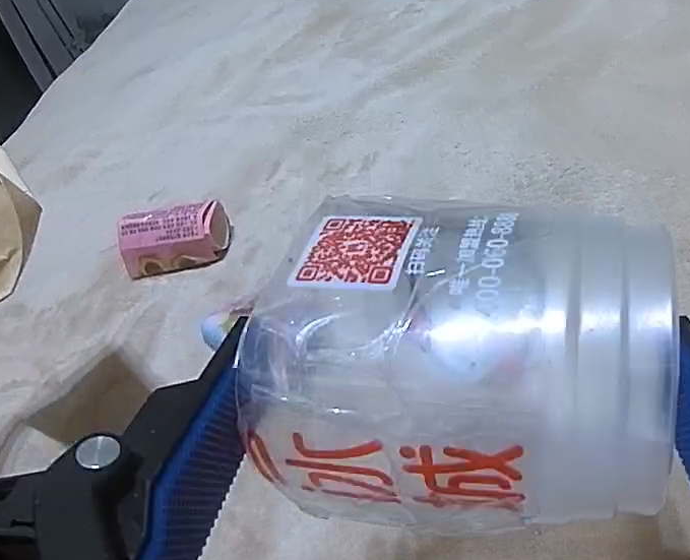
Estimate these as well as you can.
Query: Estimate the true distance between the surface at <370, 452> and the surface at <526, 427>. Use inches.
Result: 1 in
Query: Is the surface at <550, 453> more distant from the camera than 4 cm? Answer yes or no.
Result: yes
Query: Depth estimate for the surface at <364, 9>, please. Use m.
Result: 0.47 m
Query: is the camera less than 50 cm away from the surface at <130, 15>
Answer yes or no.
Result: no
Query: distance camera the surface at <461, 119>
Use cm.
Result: 32 cm
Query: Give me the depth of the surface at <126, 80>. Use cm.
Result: 60 cm
